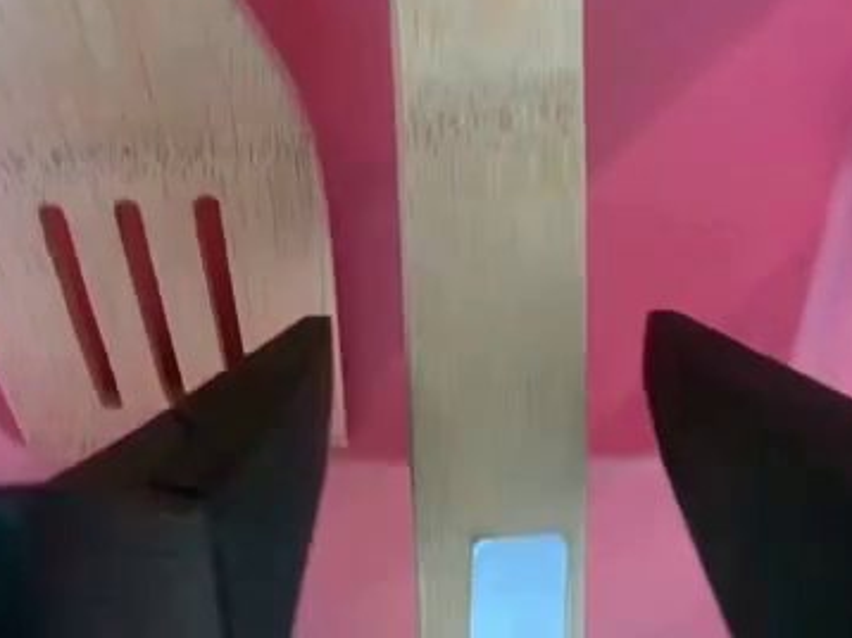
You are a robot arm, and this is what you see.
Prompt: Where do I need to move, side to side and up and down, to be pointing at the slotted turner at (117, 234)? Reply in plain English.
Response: Correction is 6 cm left and 1 cm up.

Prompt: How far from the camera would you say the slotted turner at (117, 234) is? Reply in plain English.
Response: Maybe 13 cm.

